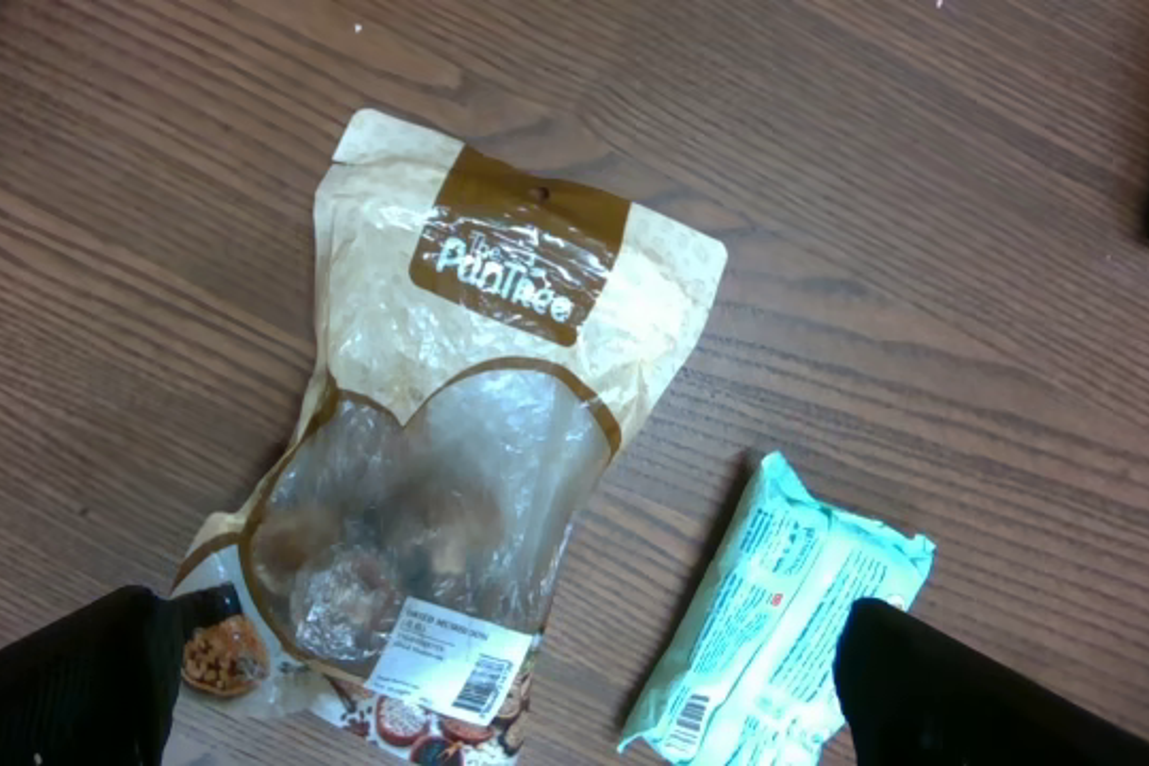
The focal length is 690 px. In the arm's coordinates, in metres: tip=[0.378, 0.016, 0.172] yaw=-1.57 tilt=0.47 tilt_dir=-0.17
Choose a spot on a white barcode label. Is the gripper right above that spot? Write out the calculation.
White barcode label: at (450, 660)
Going straight down, the gripper lands at: (462, 484)
Error right in the picture ≈ -0.004 m
Error up in the picture ≈ -0.060 m
Picture right, in the arm's axes = (cos(yaw), sin(yaw)) = (cos(-1.57), sin(-1.57)) = (0.001, -1.000)
Picture up, in the arm's axes = (-sin(yaw), cos(yaw)) = (1.000, 0.001)
Move = error right × picture right + error up × picture up = -0.004 × (0.001, -1.000) + (-0.060) × (1.000, 0.001) = (-0.060, 0.004) m
Target = tip + move = (0.378, 0.016) + (-0.060, 0.004) = (0.318, 0.020) m
Distance to move = √((-0.060)² + 0.004²) = 0.060 m
Lined up (within 0.02 m)? 0.060 ≥ 0.02, so no
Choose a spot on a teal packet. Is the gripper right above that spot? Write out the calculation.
Teal packet: at (739, 705)
Going straight down, the gripper lands at: (462, 484)
Error right in the picture ≈ 0.106 m
Error up in the picture ≈ -0.085 m
Picture right, in the arm's axes = (cos(yaw), sin(yaw)) = (cos(-1.57), sin(-1.57)) = (0.001, -1.000)
Picture up, in the arm's axes = (-sin(yaw), cos(yaw)) = (1.000, 0.001)
Move = error right × picture right + error up × picture up = 0.106 × (0.001, -1.000) + (-0.085) × (1.000, 0.001) = (-0.085, -0.106) m
Target = tip + move = (0.378, 0.016) + (-0.085, -0.106) = (0.293, -0.090) m
Distance to move = √((-0.085)² + (-0.106)²) = 0.136 m
Lined up (within 0.02 m)? 0.136 ≥ 0.02, so no
